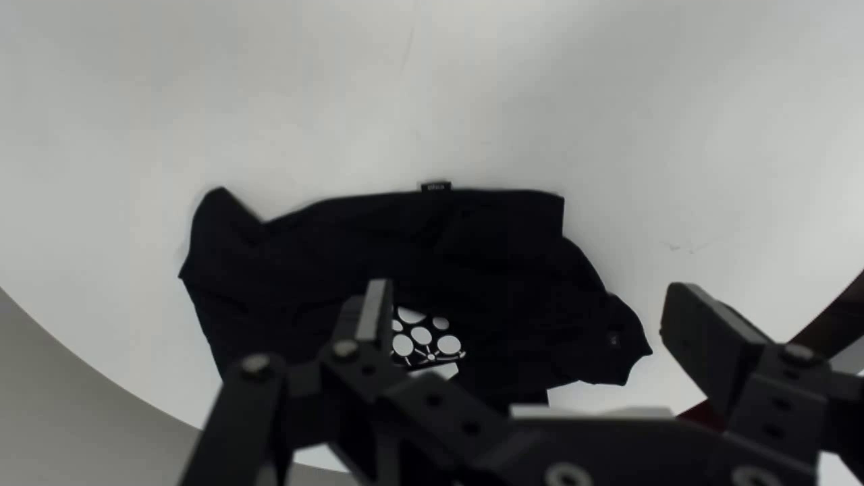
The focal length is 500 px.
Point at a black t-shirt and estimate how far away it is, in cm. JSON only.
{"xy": [487, 271], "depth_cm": 40.8}
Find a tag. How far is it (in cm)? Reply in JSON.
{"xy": [442, 184], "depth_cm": 42.0}
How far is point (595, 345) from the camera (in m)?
0.424
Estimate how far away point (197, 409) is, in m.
0.580
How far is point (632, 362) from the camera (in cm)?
44.2
